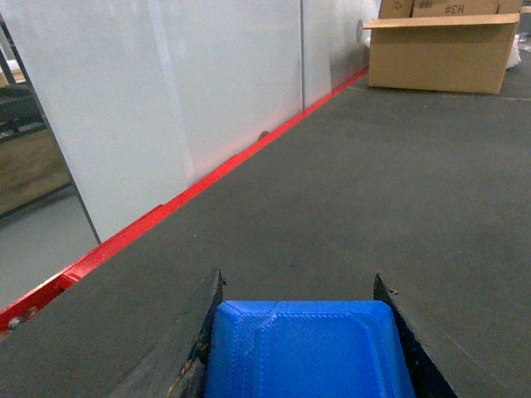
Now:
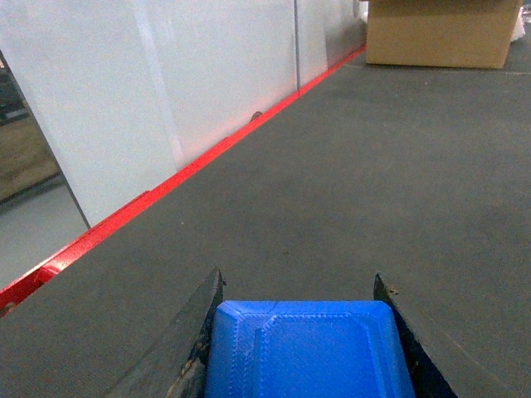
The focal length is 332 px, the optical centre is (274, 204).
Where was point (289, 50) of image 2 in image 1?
[295, 73]
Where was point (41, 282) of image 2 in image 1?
[62, 288]
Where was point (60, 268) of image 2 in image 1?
[80, 275]
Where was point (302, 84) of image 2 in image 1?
[307, 105]
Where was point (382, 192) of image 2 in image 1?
[383, 210]
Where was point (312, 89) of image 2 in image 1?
[316, 111]
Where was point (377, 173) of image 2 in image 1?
[379, 192]
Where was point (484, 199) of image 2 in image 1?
[479, 218]
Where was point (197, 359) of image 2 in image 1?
on the gripper
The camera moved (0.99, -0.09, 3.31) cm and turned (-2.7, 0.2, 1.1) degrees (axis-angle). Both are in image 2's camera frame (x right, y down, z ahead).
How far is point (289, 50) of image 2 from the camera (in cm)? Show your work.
Match in image 1: (295, 73)
Lens distortion: small
Corrected for the turn = (295, 73) rotated by (2.7, -0.2, -1.1) degrees = (292, 54)
Shift in y = 54 - 50 = 4 px, too small to triangulate
Estimated depth ~ 101.9 cm
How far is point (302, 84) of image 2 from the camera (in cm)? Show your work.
Match in image 1: (307, 105)
Lens distortion: small
Corrected for the turn = (307, 105) rotated by (2.7, -0.2, -1.1) degrees = (304, 87)
Shift in y = 87 - 84 = 3 px, too small to triangulate
Estimated depth ~ 113.6 cm
